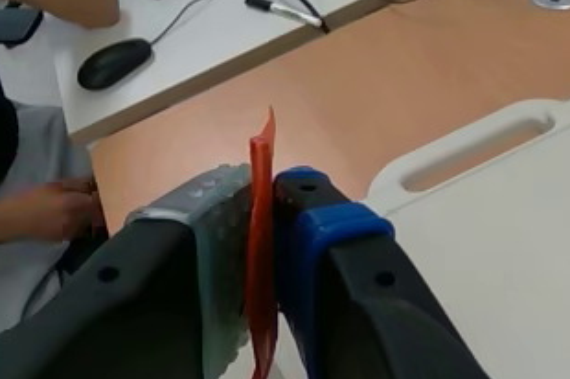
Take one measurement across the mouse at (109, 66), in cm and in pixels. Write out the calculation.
Actual size ~ 10.5 cm
Endpoints: (78, 82), (150, 46)
Size in pixels = sqrt((150 - 78)**2 + (82 - 46)**2) = 80 px
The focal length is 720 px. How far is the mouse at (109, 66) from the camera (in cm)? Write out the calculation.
Depth = focal length * actual size / size in pixels = 720 * 10.5 / 80 = 94.5 cm
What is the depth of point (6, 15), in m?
1.176
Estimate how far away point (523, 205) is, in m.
0.409
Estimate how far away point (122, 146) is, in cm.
87.3
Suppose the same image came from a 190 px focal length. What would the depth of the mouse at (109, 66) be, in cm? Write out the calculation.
Depth = focal length * actual size / size in pixels = 190 * 10.5 / 80 = 24.9 cm
